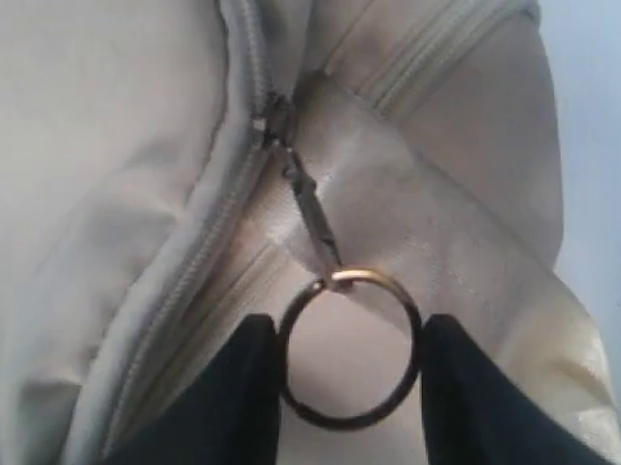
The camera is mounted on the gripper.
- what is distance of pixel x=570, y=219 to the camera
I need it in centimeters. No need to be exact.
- 24 cm.
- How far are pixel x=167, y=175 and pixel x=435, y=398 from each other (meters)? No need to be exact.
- 0.08 m.
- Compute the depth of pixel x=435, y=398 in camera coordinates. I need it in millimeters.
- 93 mm.
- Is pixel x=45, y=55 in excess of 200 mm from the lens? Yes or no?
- No.
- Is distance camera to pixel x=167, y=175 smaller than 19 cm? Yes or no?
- Yes.
